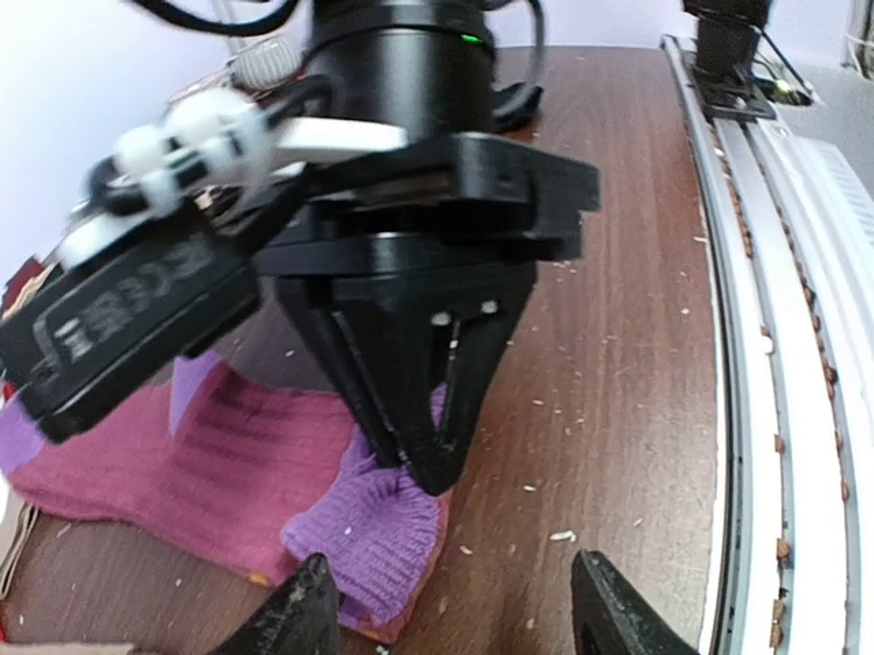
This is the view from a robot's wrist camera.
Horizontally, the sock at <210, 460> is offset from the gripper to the left.
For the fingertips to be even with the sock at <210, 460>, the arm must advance 7.6 cm.
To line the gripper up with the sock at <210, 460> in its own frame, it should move 10.7 cm to the left and 3.6 cm down.
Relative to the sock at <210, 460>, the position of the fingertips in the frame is lower.
